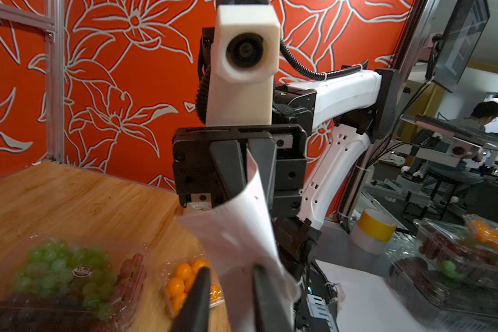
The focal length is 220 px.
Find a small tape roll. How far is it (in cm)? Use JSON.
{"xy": [377, 224], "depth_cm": 63.2}
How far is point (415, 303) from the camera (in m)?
0.465
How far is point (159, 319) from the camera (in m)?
0.355
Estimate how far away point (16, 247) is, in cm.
41.5
